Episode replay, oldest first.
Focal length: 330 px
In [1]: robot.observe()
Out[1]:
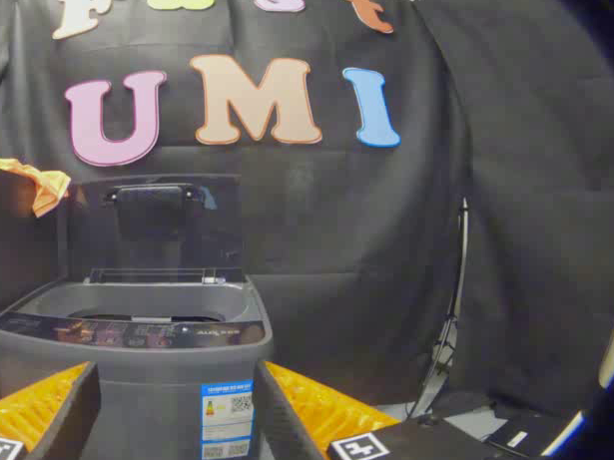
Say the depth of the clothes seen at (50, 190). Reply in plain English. It's roughly 41.9 centimeters from the lens.
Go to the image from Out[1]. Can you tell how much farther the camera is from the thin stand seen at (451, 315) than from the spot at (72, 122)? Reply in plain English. The gap is 44.7 centimeters.
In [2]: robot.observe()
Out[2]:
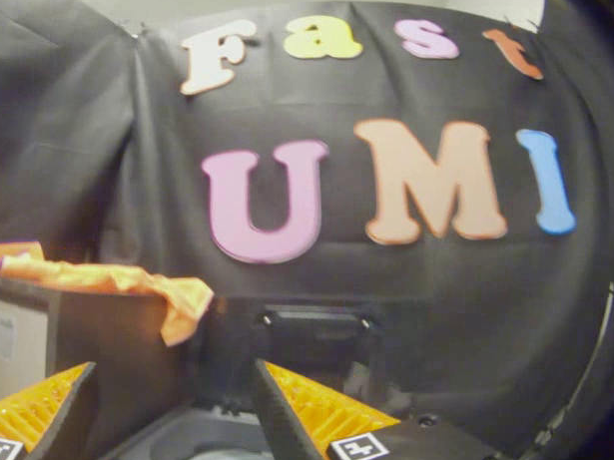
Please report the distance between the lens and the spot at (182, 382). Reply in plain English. That's 45.6 centimeters.
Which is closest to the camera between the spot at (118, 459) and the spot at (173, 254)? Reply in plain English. The spot at (118, 459) is closer to the camera.
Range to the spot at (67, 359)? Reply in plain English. I'd say 20.0 centimeters.
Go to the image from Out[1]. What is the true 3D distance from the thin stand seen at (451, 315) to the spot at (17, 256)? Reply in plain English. Estimated: 130.1 centimeters.
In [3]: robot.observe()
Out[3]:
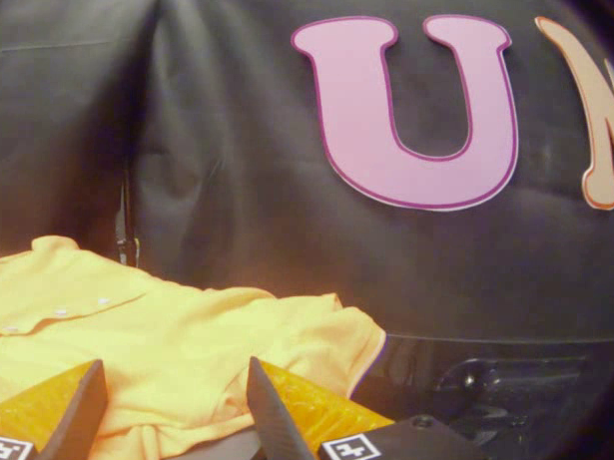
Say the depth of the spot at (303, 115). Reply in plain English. Maybe 43.9 centimeters.
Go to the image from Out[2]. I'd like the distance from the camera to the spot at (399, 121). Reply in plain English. Estimated at 70.4 centimeters.
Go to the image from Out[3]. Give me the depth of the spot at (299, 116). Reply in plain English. 44.1 centimeters, roughly.
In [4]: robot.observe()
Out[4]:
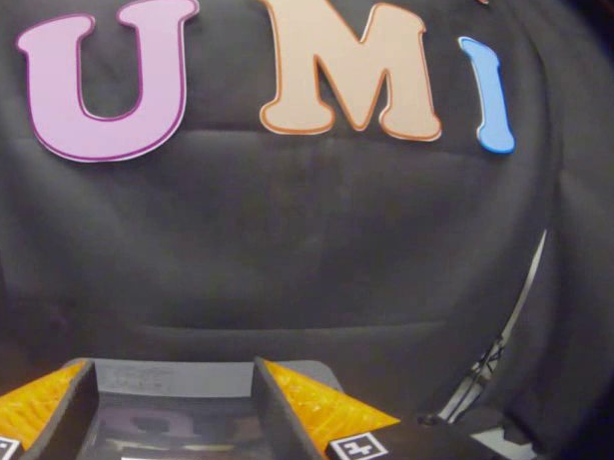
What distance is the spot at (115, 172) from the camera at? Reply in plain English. Estimated at 40.9 centimeters.
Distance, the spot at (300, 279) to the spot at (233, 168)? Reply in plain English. Around 23.2 centimeters.
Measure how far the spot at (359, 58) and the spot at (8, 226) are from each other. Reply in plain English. About 66.0 centimeters.
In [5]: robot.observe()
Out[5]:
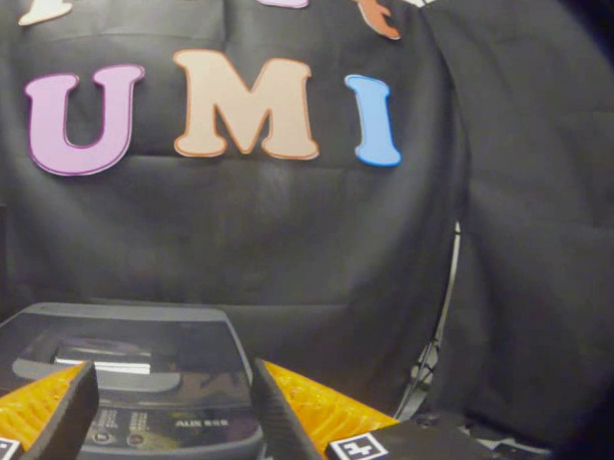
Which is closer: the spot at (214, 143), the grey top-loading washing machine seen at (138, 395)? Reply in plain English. The grey top-loading washing machine seen at (138, 395) is in front.
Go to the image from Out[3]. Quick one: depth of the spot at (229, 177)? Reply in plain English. Roughly 49.5 centimeters from the viewpoint.
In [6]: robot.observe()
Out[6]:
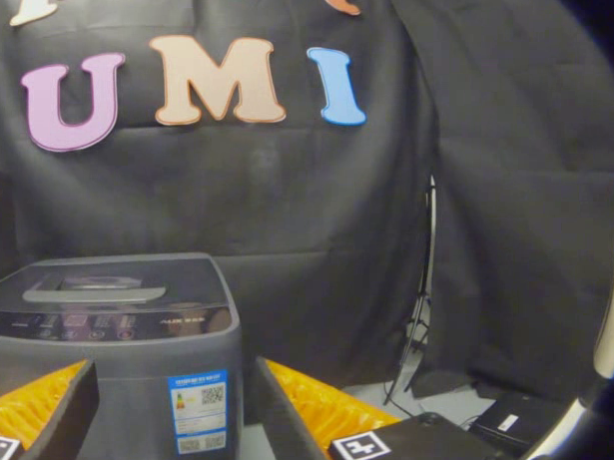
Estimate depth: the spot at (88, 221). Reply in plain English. The camera is 65.9 centimeters from the spot at (88, 221).
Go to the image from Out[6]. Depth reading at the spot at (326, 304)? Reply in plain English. It's 92.7 centimeters away.
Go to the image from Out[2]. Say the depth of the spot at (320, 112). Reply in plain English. Its depth is about 73.8 centimeters.
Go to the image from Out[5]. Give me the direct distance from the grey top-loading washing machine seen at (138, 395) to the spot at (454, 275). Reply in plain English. approx 103.1 centimeters
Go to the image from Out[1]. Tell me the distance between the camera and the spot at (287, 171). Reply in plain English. 83.7 centimeters.
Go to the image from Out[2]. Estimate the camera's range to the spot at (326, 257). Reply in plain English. Close to 68.7 centimeters.
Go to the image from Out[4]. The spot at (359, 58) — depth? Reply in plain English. I'd say 43.6 centimeters.
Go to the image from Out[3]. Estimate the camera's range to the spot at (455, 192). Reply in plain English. The depth is 37.6 centimeters.
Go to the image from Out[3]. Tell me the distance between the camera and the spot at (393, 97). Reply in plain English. Roughly 37.8 centimeters.
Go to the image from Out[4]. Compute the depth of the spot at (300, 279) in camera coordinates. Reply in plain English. 53.6 centimeters.
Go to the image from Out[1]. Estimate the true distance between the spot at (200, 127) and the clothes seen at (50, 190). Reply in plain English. 43.1 centimeters or so.
